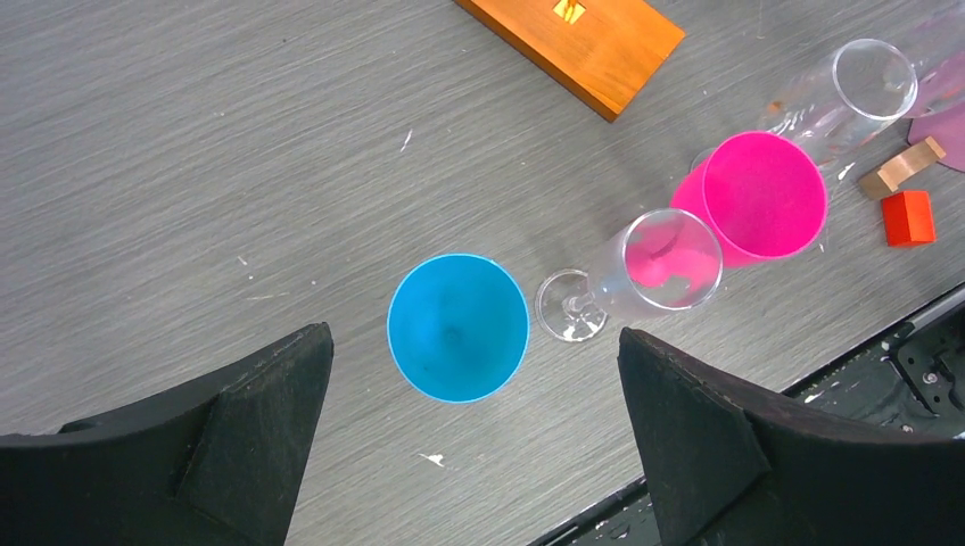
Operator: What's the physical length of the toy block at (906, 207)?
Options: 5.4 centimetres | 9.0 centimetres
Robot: 5.4 centimetres
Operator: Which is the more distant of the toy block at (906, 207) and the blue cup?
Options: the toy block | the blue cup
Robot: the toy block
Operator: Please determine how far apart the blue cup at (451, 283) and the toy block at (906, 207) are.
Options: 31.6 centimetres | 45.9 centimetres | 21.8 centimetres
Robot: 45.9 centimetres
